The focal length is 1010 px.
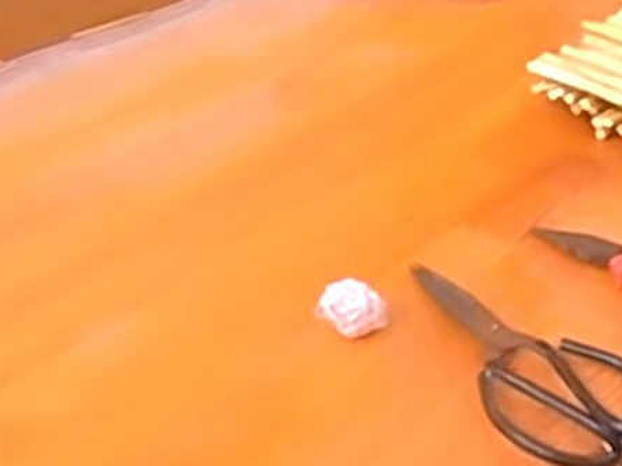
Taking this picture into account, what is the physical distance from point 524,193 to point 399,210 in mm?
93

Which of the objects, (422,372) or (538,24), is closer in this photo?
(422,372)

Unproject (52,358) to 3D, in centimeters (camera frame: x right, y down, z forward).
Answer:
(-14.4, 7.2, 61.4)

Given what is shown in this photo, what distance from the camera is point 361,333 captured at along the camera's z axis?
604mm

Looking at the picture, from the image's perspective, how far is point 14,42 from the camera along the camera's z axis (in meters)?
1.823

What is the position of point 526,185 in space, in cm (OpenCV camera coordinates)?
(15.8, -3.5, 72.8)

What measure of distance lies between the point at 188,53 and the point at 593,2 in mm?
380

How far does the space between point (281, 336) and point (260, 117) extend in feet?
0.799

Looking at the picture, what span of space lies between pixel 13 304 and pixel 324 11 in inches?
16.45

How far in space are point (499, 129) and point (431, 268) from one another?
0.177 m

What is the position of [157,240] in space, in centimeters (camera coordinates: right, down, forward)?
(-9.9, 0.5, 70.4)

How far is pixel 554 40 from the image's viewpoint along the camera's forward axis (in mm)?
870

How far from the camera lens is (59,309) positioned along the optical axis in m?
0.658

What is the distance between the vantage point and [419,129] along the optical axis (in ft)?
2.575

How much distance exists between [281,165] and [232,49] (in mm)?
173

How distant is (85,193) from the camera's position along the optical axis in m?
0.757

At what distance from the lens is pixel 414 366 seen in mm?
586

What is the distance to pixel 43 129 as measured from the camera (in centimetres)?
81.4

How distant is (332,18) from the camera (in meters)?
0.939
